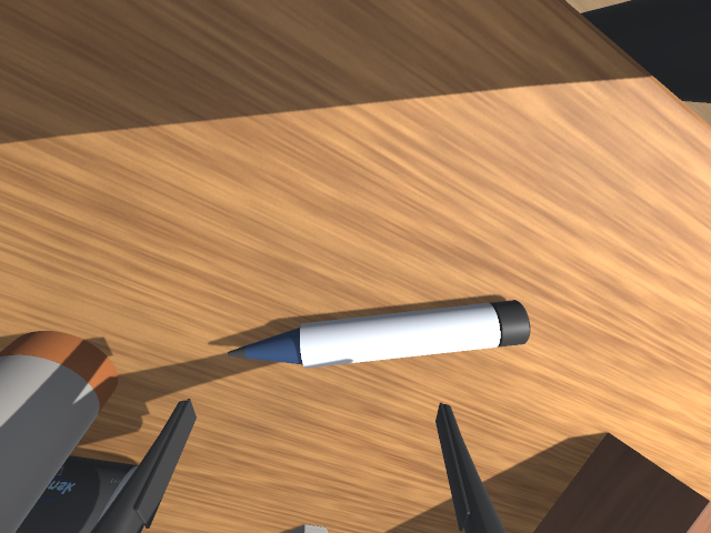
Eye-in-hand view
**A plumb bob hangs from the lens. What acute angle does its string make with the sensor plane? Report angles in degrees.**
61

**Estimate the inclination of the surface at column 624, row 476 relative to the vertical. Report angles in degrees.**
0

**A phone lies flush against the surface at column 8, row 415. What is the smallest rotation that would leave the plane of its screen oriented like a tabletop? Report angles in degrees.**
90

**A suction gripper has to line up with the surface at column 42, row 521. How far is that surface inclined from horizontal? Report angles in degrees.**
82

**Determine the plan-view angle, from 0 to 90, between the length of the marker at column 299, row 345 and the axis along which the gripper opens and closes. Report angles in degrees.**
7

